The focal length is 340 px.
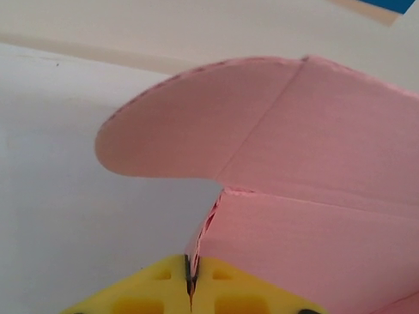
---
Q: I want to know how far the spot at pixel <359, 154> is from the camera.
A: 0.093 m
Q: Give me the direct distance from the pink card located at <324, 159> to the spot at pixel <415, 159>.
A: 0.028 m
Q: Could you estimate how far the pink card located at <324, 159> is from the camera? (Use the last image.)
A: 0.092 m
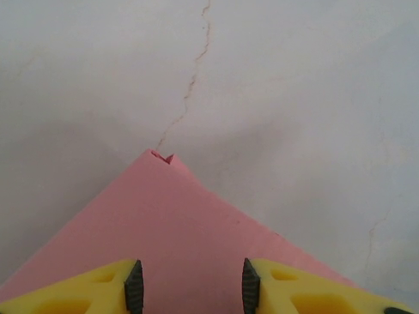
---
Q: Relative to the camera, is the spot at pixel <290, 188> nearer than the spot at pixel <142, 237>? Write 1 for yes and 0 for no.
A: 0
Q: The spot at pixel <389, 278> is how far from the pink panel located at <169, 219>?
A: 0.198 m
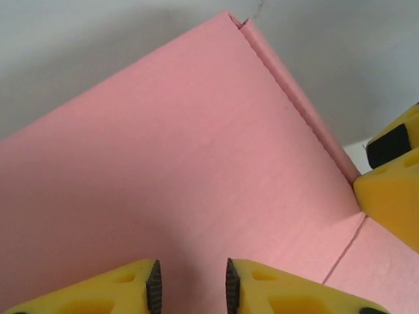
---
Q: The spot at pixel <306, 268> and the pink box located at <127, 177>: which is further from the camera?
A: the spot at pixel <306, 268>
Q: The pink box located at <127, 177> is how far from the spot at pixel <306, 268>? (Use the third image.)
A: 0.071 m
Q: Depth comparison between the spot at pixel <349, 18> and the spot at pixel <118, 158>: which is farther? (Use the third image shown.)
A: the spot at pixel <349, 18>
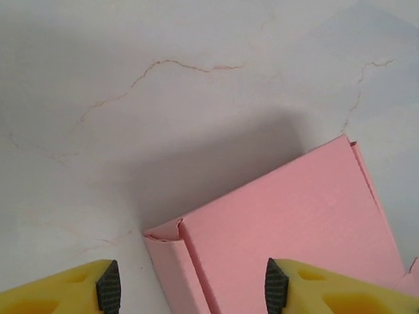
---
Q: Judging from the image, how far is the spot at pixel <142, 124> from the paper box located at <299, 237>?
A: 0.109 m
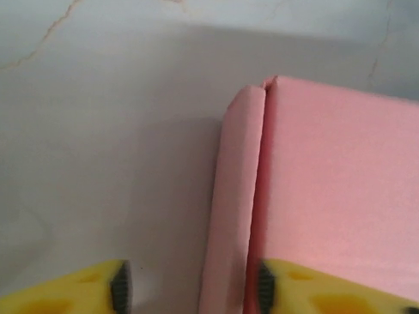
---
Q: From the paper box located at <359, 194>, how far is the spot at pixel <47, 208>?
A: 0.101 m
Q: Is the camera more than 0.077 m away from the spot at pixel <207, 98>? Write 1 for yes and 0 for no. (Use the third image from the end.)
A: 1
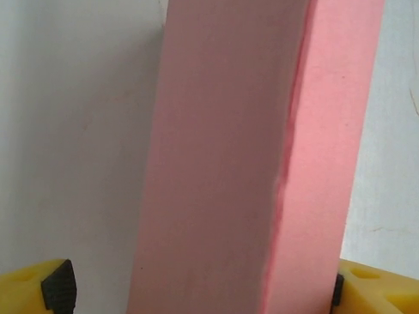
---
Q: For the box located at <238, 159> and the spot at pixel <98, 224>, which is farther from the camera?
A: the spot at pixel <98, 224>
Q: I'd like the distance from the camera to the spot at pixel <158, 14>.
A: 0.165 m
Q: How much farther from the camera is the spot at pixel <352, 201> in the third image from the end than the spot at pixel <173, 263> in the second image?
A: 0.108 m
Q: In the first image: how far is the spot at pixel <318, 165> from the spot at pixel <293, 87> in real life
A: 0.030 m
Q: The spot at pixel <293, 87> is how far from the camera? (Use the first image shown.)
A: 0.072 m
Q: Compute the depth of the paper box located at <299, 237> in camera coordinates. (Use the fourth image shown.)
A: 0.190 m
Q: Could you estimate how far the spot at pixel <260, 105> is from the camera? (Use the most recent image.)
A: 0.070 m
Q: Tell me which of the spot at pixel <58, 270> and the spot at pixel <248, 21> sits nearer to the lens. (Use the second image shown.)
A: the spot at pixel <58, 270>
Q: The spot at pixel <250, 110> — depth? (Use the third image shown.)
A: 0.124 m
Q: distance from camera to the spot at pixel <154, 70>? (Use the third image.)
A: 0.110 m
